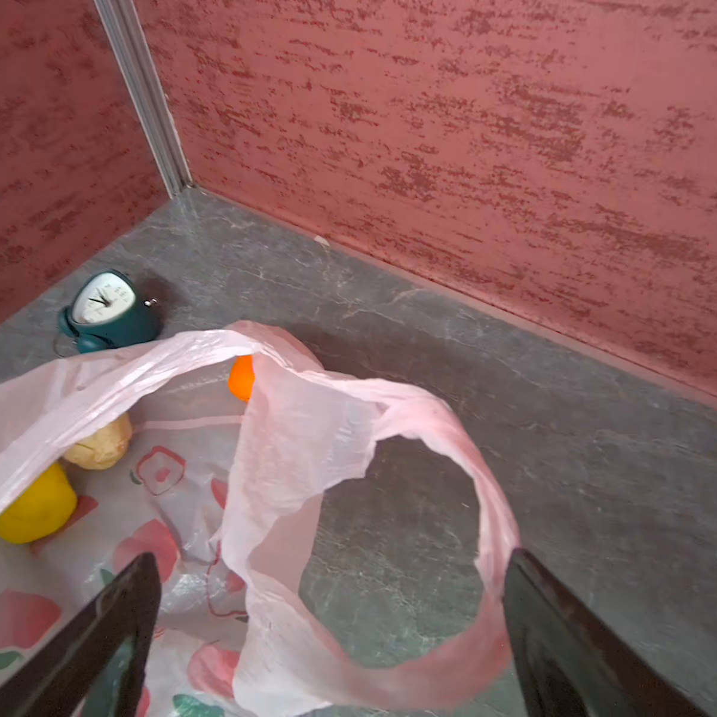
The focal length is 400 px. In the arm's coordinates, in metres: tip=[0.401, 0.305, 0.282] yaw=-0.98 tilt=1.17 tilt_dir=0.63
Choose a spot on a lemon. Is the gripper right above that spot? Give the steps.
Lemon: pixel (34, 505)
Spot straight below the gripper: (351, 670)
Gap right in the image ≈ -0.258 m
Gap up in the image ≈ 0.103 m
Image right, in the arm's axes = (cos(yaw), sin(yaw)) = (cos(-0.98), sin(-0.98)) = (0.557, -0.830)
Image up, in the arm's axes = (-sin(yaw), cos(yaw)) = (0.830, 0.557)
Move = gap right × image right + gap up × image up = -0.258 × (0.557, -0.830) + 0.103 × (0.830, 0.557) = (-0.058, 0.272) m
Goal = tip + move = (0.401, 0.305) + (-0.058, 0.272) = (0.343, 0.577) m
Distance to move = √((-0.058)² + 0.272²) = 0.278 m
Lined up (within 0.02 m)? 0.278 ≥ 0.02, so no
